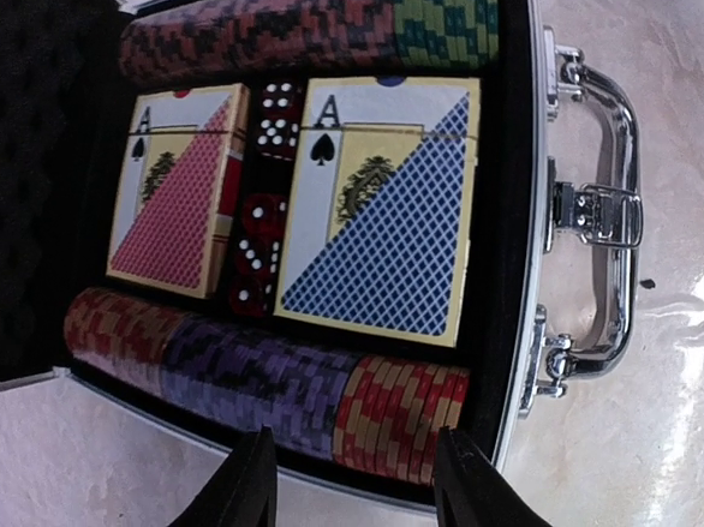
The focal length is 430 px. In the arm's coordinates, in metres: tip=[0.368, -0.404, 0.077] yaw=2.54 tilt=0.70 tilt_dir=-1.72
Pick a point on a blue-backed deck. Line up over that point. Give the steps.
Blue-backed deck: at (376, 222)
Going straight down, the gripper lands at: (378, 427)
Gap right in the picture ≈ -0.004 m
Gap up in the picture ≈ 0.063 m
Picture right, in the arm's axes = (cos(yaw), sin(yaw)) = (cos(2.54), sin(2.54)) = (-0.824, 0.566)
Picture up, in the arm's axes = (-sin(yaw), cos(yaw)) = (-0.566, -0.824)
Move = gap right · picture right + gap up · picture up = -0.004 · (-0.824, 0.566) + 0.063 · (-0.566, -0.824) = (-0.032, -0.054) m
Target = tip + move = (0.368, -0.404) + (-0.032, -0.054) = (0.336, -0.458) m
Length of the move = √((-0.032)² + (-0.054)²) = 0.063 m
Lined up already (within 0.02 m)? 0.063 ≥ 0.02, so no
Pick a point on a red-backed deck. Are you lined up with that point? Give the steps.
Red-backed deck: at (173, 197)
Going straight down, the gripper lands at: (378, 427)
Gap right in the picture ≈ -0.093 m
Gap up in the picture ≈ 0.082 m
Picture right, in the arm's axes = (cos(yaw), sin(yaw)) = (cos(2.54), sin(2.54)) = (-0.824, 0.566)
Picture up, in the arm's axes = (-sin(yaw), cos(yaw)) = (-0.566, -0.824)
Move = gap right · picture right + gap up · picture up = -0.093 · (-0.824, 0.566) + 0.082 · (-0.566, -0.824) = (0.030, -0.120) m
Target = tip + move = (0.368, -0.404) + (0.030, -0.120) = (0.398, -0.524) m
Length of the move = √(0.030² + (-0.120)²) = 0.124 m
Lined up (within 0.02 m)? 0.124 ≥ 0.02, so no
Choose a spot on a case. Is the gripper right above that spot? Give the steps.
Case: at (505, 131)
Going straight down, the gripper lands at: (378, 427)
Gap right in the picture ≈ 0.041 m
Gap up in the picture ≈ 0.087 m
Picture right, in the arm's axes = (cos(yaw), sin(yaw)) = (cos(2.54), sin(2.54)) = (-0.824, 0.566)
Picture up, in the arm's axes = (-sin(yaw), cos(yaw)) = (-0.566, -0.824)
Move = gap right · picture right + gap up · picture up = 0.041 · (-0.824, 0.566) + 0.087 · (-0.566, -0.824) = (-0.083, -0.048) m
Target = tip + move = (0.368, -0.404) + (-0.083, -0.048) = (0.285, -0.452) m
Length of the move = √((-0.083)² + (-0.048)²) = 0.096 m
Lined up (within 0.02 m)? 0.096 ≥ 0.02, so no
